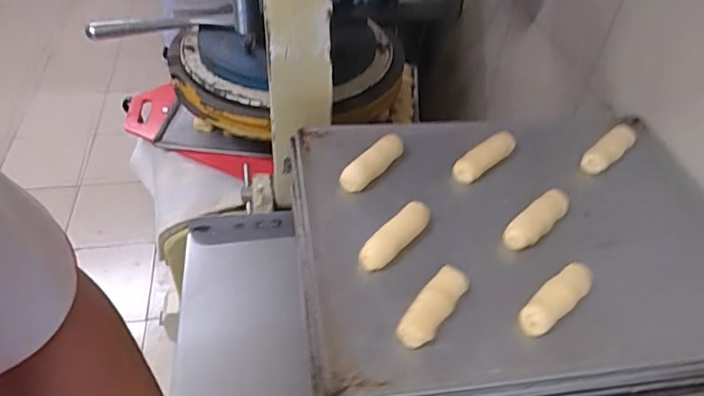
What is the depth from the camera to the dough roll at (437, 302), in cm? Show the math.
Edges: (459, 270), (405, 346)
Real size across the view ≈ 8.2 cm
Size in pixels = sqrt((459 - 405)^2 + (346 - 270)^2) = 93 px
Focal length ≈ 530 px
Depth = focal length * real size / size in pixels = 530 * 8.2 / 93 = 46.7 cm
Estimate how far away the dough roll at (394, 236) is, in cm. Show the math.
Edges: (361, 267), (427, 206)
Real size across the view ≈ 8.8 cm
Size in pixels = sqrt((427 - 361)^2 + (267 - 206)^2) = 90 px
Depth = focal length * real size / size in pixels = 530 * 8.8 / 90 = 51.8 cm
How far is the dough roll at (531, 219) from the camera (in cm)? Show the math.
Edges: (505, 246), (566, 194)
Real size across the view ≈ 8.3 cm
Size in pixels = sqrt((566 - 505)^2 + (246 - 194)^2) = 80 px
Depth = focal length * real size / size in pixels = 530 * 8.3 / 80 = 55.0 cm
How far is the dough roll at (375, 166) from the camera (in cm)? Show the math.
Edges: (341, 188), (401, 138)
Real size across the view ≈ 8.5 cm
Size in pixels = sqrt((401 - 341)^2 + (188 - 138)^2) = 78 px
Depth = focal length * real size / size in pixels = 530 * 8.5 / 78 = 57.8 cm
